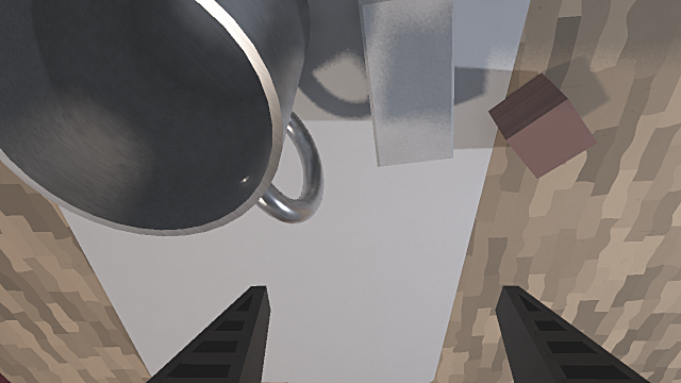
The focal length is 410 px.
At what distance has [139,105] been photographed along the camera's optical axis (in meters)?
0.19

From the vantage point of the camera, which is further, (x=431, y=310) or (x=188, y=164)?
(x=431, y=310)

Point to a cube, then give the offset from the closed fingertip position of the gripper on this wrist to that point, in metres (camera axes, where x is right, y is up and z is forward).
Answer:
(542,126), offset (0.085, 0.064, 0.077)

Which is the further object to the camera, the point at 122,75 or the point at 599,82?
the point at 599,82

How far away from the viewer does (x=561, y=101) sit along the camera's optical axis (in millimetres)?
192

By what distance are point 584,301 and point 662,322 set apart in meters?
0.08

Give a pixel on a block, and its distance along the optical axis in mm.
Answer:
[410,78], 168 mm

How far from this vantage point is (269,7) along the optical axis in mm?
128

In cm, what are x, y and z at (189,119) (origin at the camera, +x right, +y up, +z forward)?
(-7.4, 3.6, 20.2)

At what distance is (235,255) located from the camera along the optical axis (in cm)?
30.3

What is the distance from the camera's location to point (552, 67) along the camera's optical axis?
21.6cm

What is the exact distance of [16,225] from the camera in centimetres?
28.9

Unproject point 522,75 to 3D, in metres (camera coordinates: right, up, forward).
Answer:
(0.097, 0.062, 0.218)

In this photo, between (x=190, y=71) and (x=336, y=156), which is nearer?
(x=190, y=71)

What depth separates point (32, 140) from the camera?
134 millimetres

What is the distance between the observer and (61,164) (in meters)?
0.14

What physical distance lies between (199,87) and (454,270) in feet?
0.72

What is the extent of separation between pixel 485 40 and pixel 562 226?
14.9 cm

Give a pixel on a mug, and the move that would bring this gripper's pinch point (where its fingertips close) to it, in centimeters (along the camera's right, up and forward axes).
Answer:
[156,109], offset (-10.0, 7.1, 7.2)

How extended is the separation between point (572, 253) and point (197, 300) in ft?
0.96
